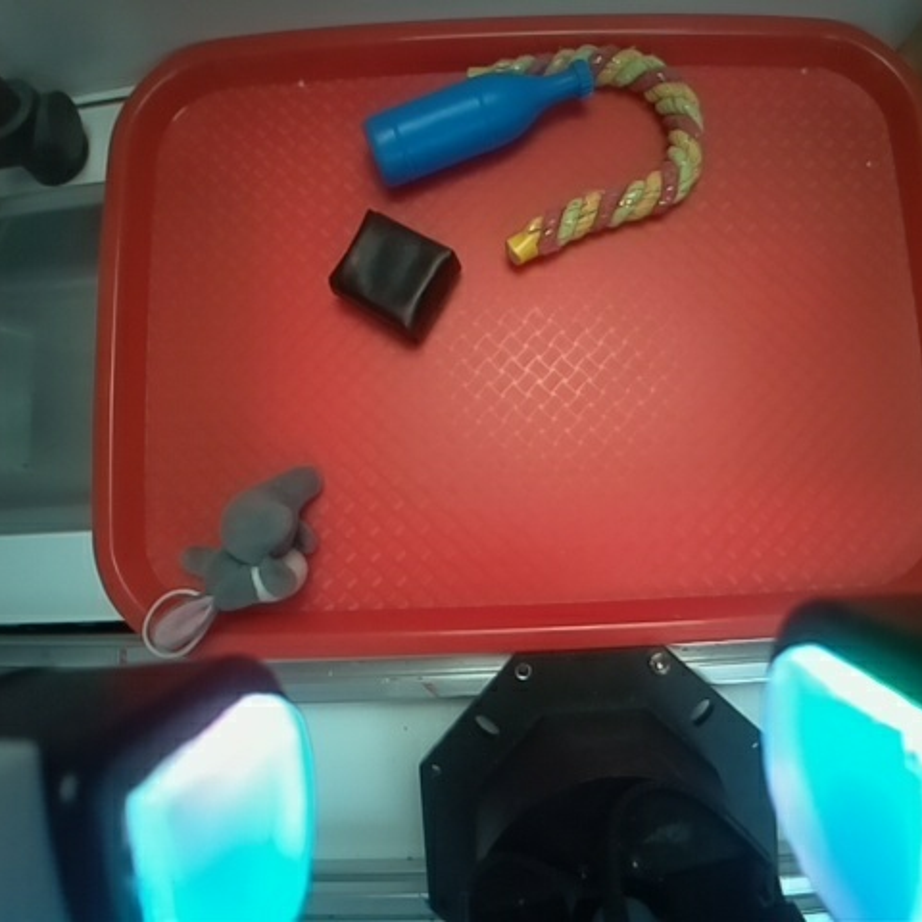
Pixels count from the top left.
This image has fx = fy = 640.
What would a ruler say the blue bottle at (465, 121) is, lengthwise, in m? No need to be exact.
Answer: 0.11
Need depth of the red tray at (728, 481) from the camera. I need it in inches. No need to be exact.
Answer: 12
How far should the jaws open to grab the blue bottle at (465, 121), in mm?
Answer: 33
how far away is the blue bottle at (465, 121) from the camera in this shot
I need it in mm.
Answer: 284
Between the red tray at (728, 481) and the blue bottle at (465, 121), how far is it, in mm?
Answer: 206
